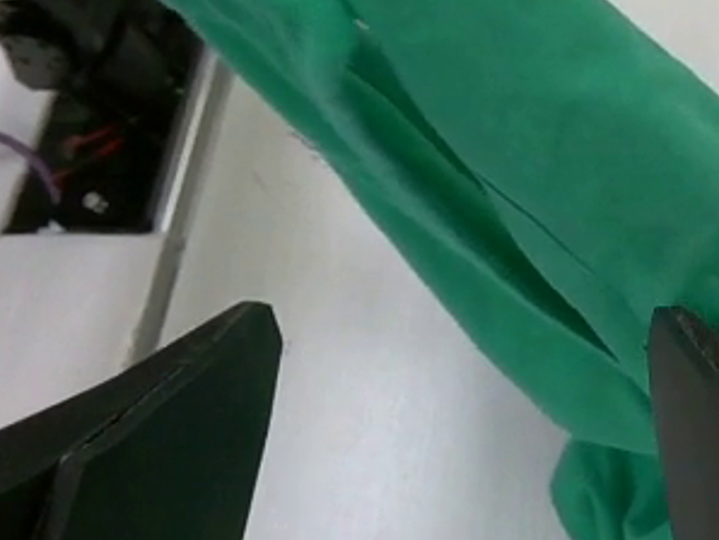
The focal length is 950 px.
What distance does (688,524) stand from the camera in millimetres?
116

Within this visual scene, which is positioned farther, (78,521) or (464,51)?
(464,51)

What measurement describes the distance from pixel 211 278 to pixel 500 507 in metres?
0.221

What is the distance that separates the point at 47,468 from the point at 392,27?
0.318 ft

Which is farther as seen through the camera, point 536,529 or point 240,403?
point 536,529

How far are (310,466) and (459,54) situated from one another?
1.236 ft

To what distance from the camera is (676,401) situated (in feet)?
0.406

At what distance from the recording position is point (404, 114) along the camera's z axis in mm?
173

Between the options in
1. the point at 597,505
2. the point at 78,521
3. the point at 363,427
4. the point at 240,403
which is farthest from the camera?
the point at 363,427

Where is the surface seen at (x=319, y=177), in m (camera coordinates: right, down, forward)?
(-0.022, -0.055, 0.569)

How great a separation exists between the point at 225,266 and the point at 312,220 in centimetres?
5.8

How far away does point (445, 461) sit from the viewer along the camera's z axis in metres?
0.479

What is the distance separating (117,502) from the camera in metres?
0.095

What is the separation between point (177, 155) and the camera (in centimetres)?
60.5

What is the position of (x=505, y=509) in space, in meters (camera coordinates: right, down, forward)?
(0.071, 0.115, 0.458)

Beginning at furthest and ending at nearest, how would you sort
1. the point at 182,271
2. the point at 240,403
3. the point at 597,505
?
the point at 182,271 > the point at 597,505 > the point at 240,403

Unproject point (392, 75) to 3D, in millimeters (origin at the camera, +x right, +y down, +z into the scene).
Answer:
(6, -34, 167)

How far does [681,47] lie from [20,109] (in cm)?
45.1

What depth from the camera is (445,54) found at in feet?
0.524

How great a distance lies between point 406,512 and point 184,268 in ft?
0.673

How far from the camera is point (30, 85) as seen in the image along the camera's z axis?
571 mm

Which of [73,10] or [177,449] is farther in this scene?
[73,10]

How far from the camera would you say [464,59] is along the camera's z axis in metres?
0.159
